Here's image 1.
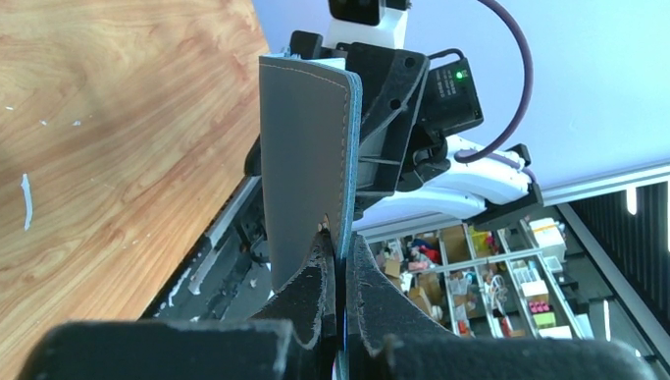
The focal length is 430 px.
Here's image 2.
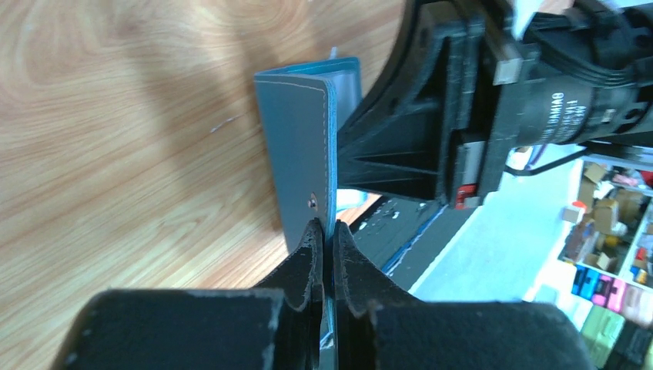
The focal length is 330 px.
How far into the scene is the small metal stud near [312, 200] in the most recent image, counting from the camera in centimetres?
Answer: 14.2cm
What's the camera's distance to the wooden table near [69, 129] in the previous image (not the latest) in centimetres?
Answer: 29.1cm
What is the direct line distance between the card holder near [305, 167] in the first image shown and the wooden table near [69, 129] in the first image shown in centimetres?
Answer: 23.0cm
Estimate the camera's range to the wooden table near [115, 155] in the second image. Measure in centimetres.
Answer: 14.3cm
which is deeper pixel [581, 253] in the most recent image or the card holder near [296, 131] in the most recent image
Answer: pixel [581, 253] in the most recent image
